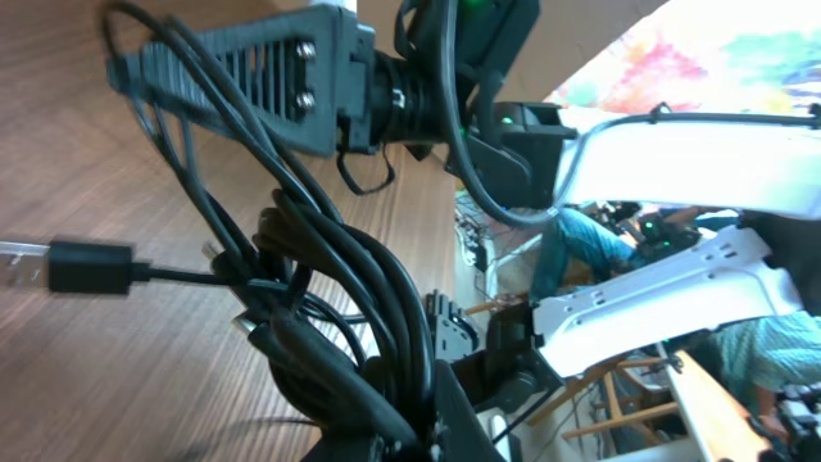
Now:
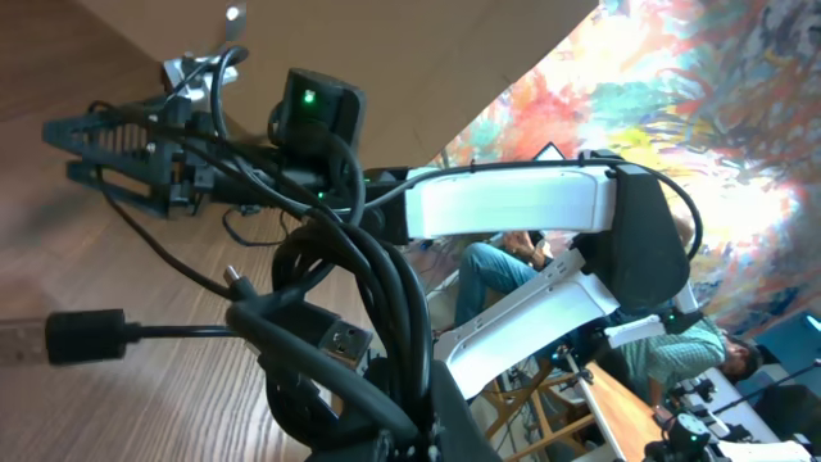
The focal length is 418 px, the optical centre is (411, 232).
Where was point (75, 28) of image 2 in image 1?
out of view
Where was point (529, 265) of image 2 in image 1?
[621, 237]
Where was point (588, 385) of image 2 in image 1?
[676, 374]
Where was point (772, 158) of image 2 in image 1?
out of view
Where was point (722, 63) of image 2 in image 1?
out of view
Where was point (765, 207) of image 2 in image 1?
out of view
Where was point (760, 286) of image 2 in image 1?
out of view
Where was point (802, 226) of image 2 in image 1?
out of view
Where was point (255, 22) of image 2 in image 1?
out of view
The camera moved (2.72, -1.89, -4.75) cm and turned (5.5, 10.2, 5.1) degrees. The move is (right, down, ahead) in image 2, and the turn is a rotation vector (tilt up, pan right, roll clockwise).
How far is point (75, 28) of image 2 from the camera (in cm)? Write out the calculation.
Same point in image 1: out of view, so can't triangulate
Estimated depth ≈ 62.5 cm
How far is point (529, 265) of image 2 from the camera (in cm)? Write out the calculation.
Same point in image 1: (621, 237)
Lens distortion: small
With the camera's turn undone = (621, 237) rotated by (-5.5, -10.2, -5.1) degrees = (537, 261)
Parallax in x = 537 − 529 = 8 px, too small to triangulate
Estimated depth ≈ 190.2 cm
